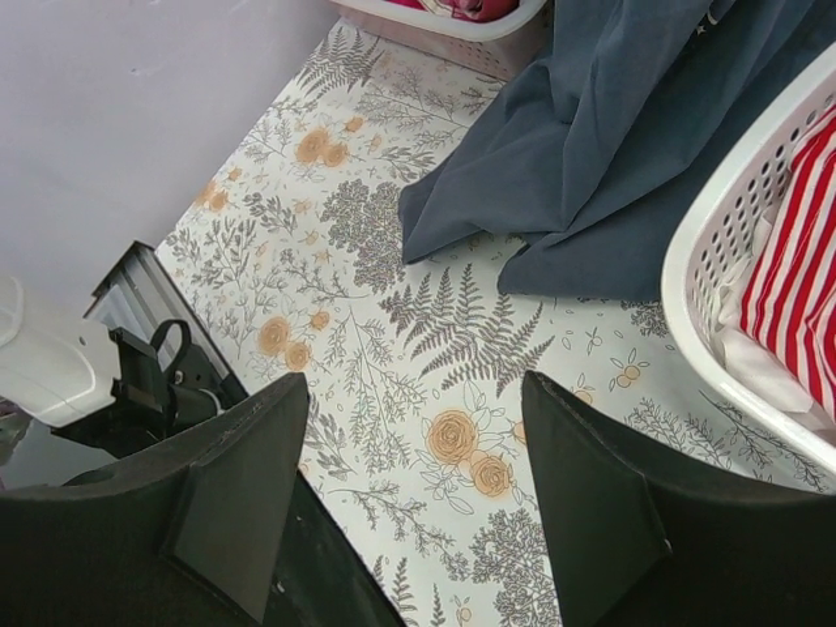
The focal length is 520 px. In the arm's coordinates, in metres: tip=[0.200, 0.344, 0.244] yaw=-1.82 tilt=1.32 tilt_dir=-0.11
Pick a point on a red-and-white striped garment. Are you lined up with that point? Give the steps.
Red-and-white striped garment: pixel (797, 250)
Spot straight below the gripper: (579, 472)
Offset right in the picture ≈ 0.137 m
Offset up in the picture ≈ 0.101 m
Picture right, in the arm's axes = (cos(yaw), sin(yaw)) = (cos(-1.82), sin(-1.82)) = (-0.247, -0.969)
Picture up, in the arm's axes = (-sin(yaw), cos(yaw)) = (0.969, -0.247)
Move = offset right × picture right + offset up × picture up = 0.137 × (-0.247, -0.969) + 0.101 × (0.969, -0.247) = (0.064, -0.158) m
New position = tip + move = (0.200, 0.344) + (0.064, -0.158) = (0.264, 0.186) m
Length of the move = √(0.064² + (-0.158)²) = 0.170 m
Lined up (within 0.02 m)? 0.170 ≥ 0.02, so no
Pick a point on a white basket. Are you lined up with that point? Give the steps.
White basket: pixel (712, 261)
Spot straight below the gripper: (579, 472)
Offset right in the picture ≈ 0.098 m
Offset up in the picture ≈ 0.103 m
Picture right, in the arm's axes = (cos(yaw), sin(yaw)) = (cos(-1.82), sin(-1.82)) = (-0.247, -0.969)
Picture up, in the arm's axes = (-sin(yaw), cos(yaw)) = (0.969, -0.247)
Move = offset right × picture right + offset up × picture up = 0.098 × (-0.247, -0.969) + 0.103 × (0.969, -0.247) = (0.076, -0.120) m
New position = tip + move = (0.200, 0.344) + (0.076, -0.120) = (0.276, 0.224) m
Length of the move = √(0.076² + (-0.120)²) = 0.142 m
Lined up (within 0.02 m)? 0.142 ≥ 0.02, so no
